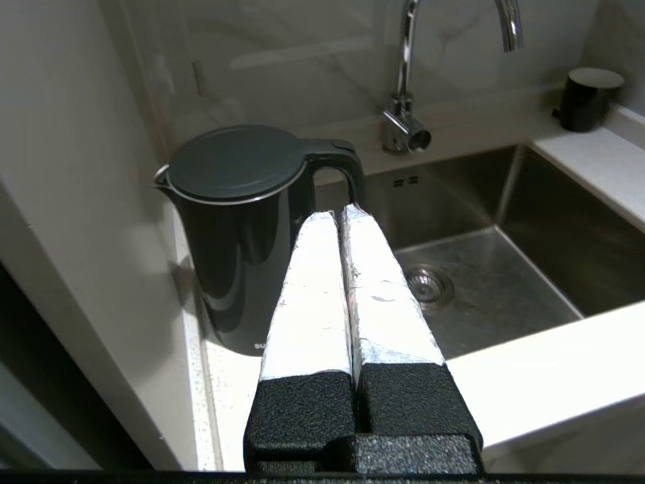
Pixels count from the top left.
[request] Tell me how far into the scene pixel [99, 379] sits, measured from the camera. Answer in m. Answer in JSON.
[reply] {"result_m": 0.228}
[request] distance camera pixel [295, 48]
Answer in m. Answer in JSON.
[reply] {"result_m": 0.704}
[request] I'd like the distance from the camera to pixel [561, 361]. Answer in m. Answer in JSON.
[reply] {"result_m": 0.495}
[request] Work out how far pixel [99, 379] is from pixel [561, 361]. Answer in m. Answer in JSON.
[reply] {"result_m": 0.472}
[request] Depth estimate for pixel [437, 290], please. Answer in m. Answer in JSON.
[reply] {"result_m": 0.868}
[request] Taking depth into account, what's the distance between pixel [437, 290] and pixel [168, 36], in m? Answer in JSON.
[reply] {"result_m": 0.644}
[request] camera-to-pixel [345, 136] minus camera-to-pixel [56, 248], in m? Answer in JSON.
[reply] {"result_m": 0.661}
[request] depth from camera for pixel [168, 36]
Answer in m. Answer in JSON.
[reply] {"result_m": 0.628}
